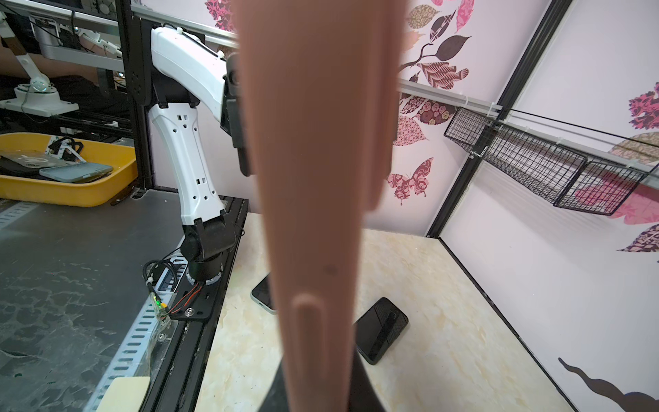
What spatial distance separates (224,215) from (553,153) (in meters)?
0.777

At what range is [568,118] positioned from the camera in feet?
1.848

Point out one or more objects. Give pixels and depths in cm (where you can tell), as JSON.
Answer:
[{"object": "light-edged phone", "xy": [263, 294], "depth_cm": 48.9}, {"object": "pink case", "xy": [318, 179]}, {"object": "black phone", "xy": [379, 330], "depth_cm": 48.6}]

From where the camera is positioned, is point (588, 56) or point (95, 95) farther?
point (95, 95)

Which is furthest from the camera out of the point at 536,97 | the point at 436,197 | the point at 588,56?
the point at 436,197

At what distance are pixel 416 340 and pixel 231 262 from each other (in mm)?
445

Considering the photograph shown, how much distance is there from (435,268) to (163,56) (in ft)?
2.653

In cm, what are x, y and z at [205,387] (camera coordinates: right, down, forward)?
(-17.2, 26.9, 34.6)

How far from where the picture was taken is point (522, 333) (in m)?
0.596

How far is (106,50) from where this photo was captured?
60.7 cm

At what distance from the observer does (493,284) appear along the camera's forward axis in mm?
688

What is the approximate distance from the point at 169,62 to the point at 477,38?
2.485 feet

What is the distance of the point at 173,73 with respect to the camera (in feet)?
1.085

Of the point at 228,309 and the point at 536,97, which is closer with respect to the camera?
the point at 228,309

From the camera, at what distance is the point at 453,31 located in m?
0.623

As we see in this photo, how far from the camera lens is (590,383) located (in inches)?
18.62

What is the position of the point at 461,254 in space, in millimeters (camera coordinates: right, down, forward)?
(497, 194, 810)

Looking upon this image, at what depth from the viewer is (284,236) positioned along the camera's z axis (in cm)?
4.2
